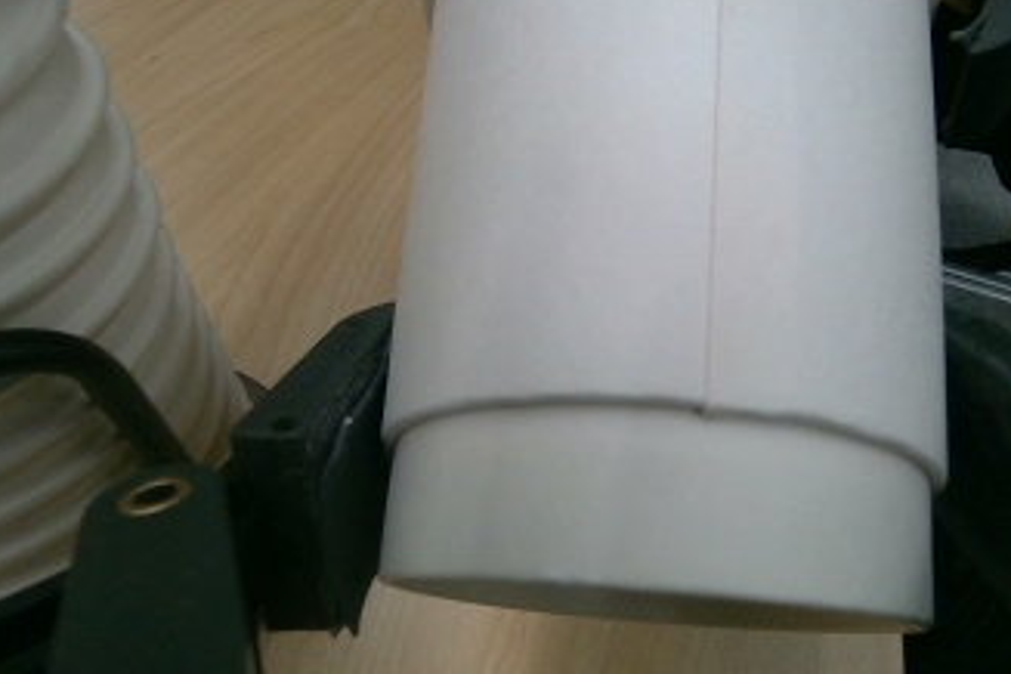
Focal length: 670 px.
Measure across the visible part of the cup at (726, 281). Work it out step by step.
True span ≈ 6.0 cm
Opposite edges: (400, 281), (941, 281)
Span in pixels = 941 − 400 = 541 px
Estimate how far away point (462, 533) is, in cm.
6.2
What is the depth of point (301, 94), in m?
0.345
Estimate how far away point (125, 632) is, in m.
0.050
